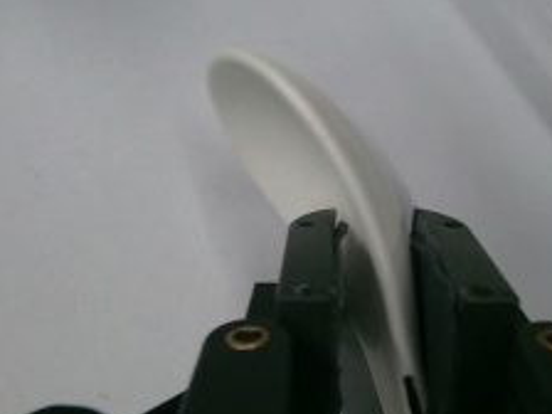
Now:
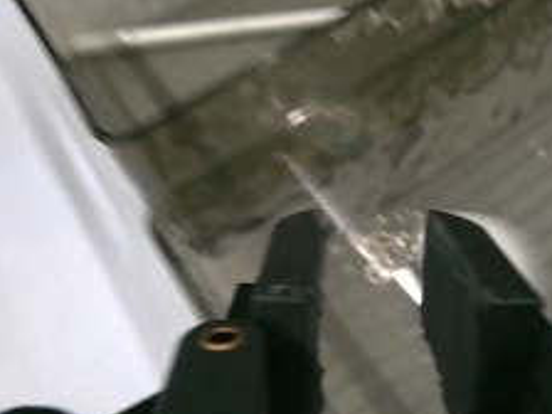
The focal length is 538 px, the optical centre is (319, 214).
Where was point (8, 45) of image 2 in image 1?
out of view
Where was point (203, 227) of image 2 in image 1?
out of view
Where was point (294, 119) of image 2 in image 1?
out of view
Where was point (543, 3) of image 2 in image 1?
out of view
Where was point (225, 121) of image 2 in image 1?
out of view
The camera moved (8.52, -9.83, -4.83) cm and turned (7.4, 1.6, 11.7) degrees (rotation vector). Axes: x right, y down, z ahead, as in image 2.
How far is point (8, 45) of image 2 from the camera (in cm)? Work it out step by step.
In image 1: out of view, so can't triangulate
Depth ≈ 31.4 cm
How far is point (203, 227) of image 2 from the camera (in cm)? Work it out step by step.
In image 1: out of view, so can't triangulate
Depth ≈ 21.3 cm
